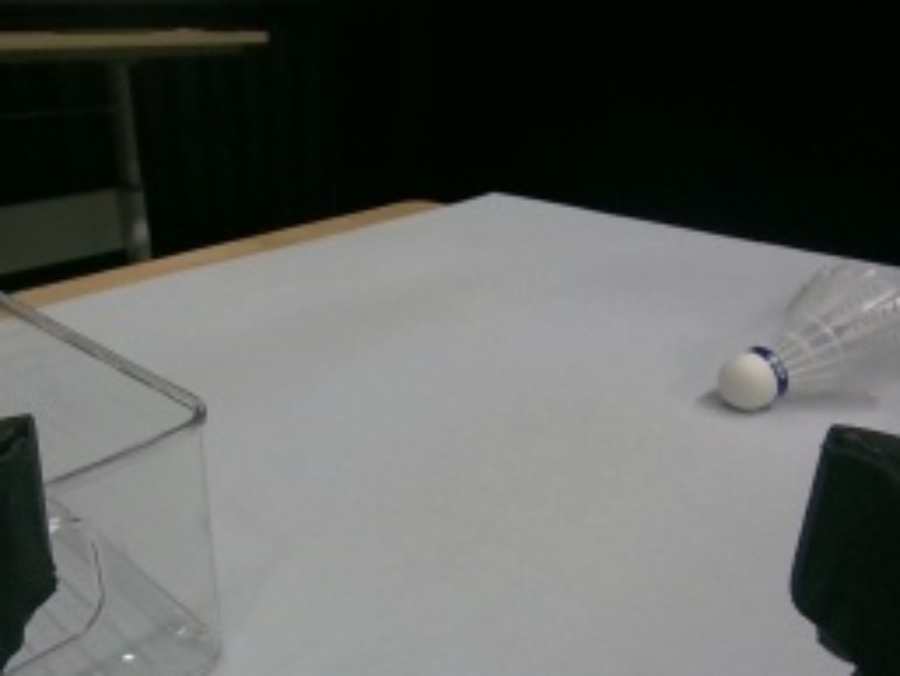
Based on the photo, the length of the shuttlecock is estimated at 78 millimetres.
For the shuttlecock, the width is 49 millimetres.
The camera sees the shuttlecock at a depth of 347 millimetres.
